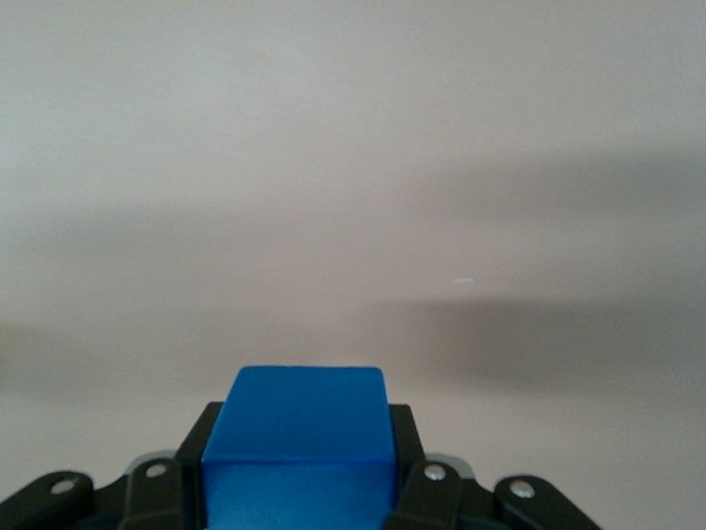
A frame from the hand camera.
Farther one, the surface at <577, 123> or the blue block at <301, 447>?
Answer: surface at <577, 123>
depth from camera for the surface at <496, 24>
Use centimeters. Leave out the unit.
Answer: 24
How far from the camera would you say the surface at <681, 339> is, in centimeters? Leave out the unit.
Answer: 27
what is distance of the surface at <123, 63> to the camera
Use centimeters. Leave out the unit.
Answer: 28
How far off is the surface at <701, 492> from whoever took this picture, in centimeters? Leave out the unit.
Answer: 29
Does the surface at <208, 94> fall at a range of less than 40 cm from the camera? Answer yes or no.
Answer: Yes.
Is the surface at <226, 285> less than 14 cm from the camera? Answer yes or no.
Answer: No.
